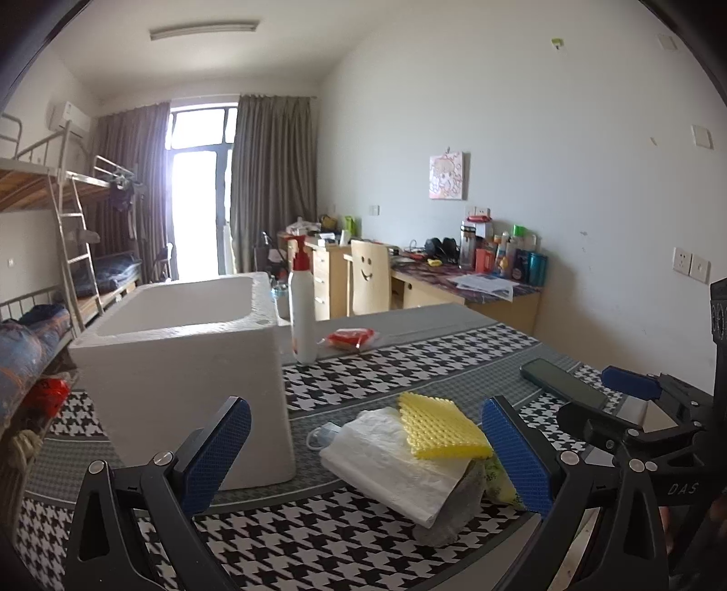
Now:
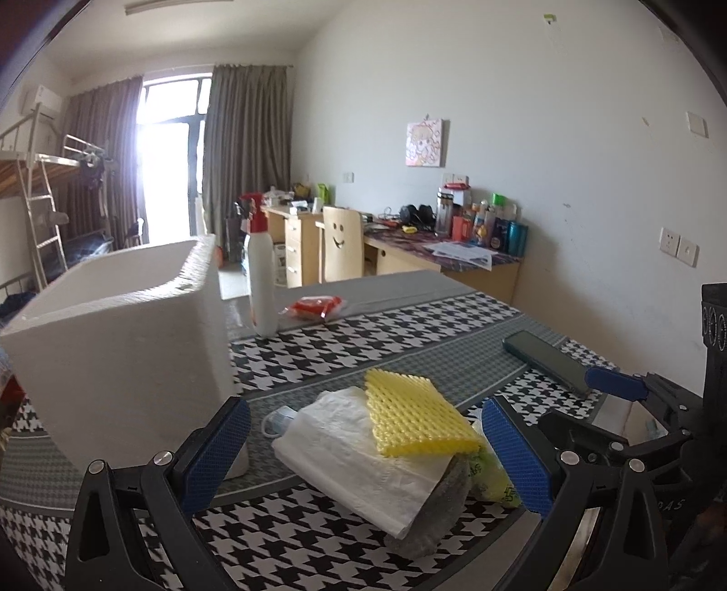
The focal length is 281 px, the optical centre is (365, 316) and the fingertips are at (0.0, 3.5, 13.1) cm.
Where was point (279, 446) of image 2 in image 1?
[326, 455]
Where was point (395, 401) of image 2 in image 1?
[424, 416]
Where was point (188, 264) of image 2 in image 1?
[255, 301]
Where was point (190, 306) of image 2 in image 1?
[266, 338]
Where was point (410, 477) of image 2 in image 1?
[437, 476]
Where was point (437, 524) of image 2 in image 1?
[458, 517]
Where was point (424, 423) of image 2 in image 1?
[448, 433]
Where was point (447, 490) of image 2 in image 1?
[466, 487]
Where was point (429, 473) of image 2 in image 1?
[452, 473]
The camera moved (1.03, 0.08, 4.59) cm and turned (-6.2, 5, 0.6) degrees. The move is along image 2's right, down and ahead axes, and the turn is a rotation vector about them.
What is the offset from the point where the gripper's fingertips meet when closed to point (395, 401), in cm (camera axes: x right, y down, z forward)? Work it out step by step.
In image 1: (424, 416)
Lens distortion: too large to triangulate
Depth ≈ 19.0 cm
Right of the camera ≈ 2.1 cm
Down from the camera ≈ 6.0 cm
Offset = (right, down, depth) - fingertips = (2.1, 6.0, 19.0) - (0.0, 3.5, 13.1) = (2.1, 2.5, 5.9) cm
If I closed now, would that point be between the fingertips? no
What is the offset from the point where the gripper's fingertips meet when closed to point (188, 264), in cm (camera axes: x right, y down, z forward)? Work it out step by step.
In image 1: (255, 301)
Lens distortion: too large to triangulate
Depth ≈ 15.5 cm
Right of the camera ≈ -11.6 cm
Down from the camera ≈ -3.4 cm
Offset = (right, down, depth) - fingertips = (-11.6, -3.4, 15.5) - (0.0, 3.5, 13.1) = (-11.6, -6.9, 2.4) cm
If I closed now, would that point be between the fingertips? no
